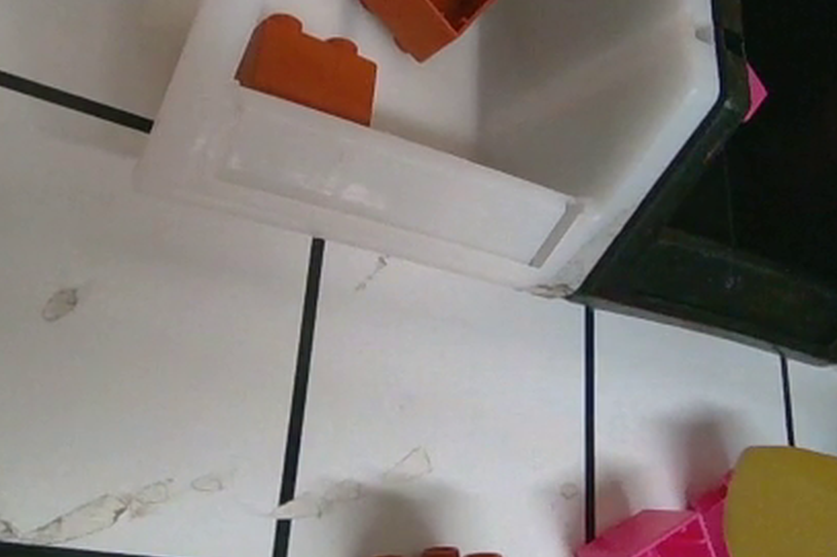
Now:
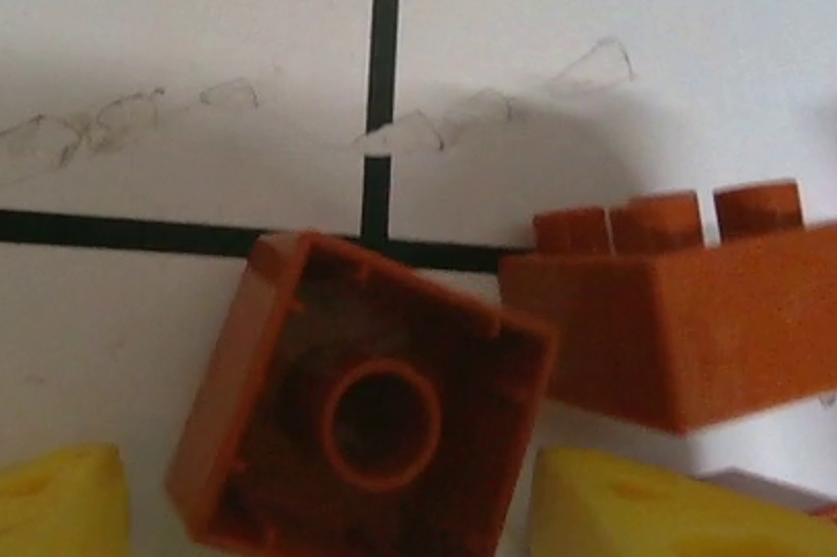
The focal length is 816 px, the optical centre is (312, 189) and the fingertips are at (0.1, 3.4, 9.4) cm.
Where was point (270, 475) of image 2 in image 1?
out of view
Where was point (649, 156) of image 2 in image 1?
[438, 520]
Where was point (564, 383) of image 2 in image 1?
out of view
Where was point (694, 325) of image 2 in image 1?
out of view
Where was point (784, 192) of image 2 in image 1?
out of view
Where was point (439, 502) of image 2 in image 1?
out of view
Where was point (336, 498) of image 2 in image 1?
out of view
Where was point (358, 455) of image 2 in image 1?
out of view
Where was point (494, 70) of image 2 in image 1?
[353, 466]
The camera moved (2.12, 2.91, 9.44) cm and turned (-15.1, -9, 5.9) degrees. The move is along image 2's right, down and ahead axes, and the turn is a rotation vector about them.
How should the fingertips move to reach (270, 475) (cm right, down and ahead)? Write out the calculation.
In image 1: out of view, so can't triangulate
Depth ≈ 8.9 cm
Right of the camera = (x - centre x) * depth / focal length = (270 - 312) * 8.9 / 816 = -0.5 cm
Down from the camera = (y - centre y) * depth / focal length = (475 - 189) * 8.9 / 816 = 3.1 cm
Offset = (right, down, depth) - fingertips = (-0.5, 3.1, 8.9) - (0.1, 3.4, 9.4) = (-0.6, -0.3, -0.5) cm
If I closed now, would that point be between the fingertips? yes
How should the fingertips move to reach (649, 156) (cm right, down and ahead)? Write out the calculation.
In image 1: (438, 520)
Lens distortion: small
Without the rotation = (438, 520) rotated by (15.1, 9, -5.9) degrees = (583, 276)
Shift in y = 276 - 156 = 120 px
Pixels from centre = 276 - 189 = 87 px
Depth = (focal length * move down - pixels from centre * move ahead) / shift = (816 * 2.91 - 87 * 9.44) / 120 = (2374.56 - 821.28) / 120 = 1553.28 / 120 = 12.9 cm
Right of the camera = (x - centre x) * depth / focal length = (649 - 312) * 12.9 / 816 = 5.3 cm
Down from the camera = (y - centre y) * depth / focal length = (156 - 189) * 12.9 / 816 = -0.5 cm
Offset = (right, down, depth) - fingertips = (5.3, -0.5, 12.9) - (0.1, 3.4, 9.4) = (5.2, -3.9, 3.5) cm
If I closed now, would that point be between the fingertips? no
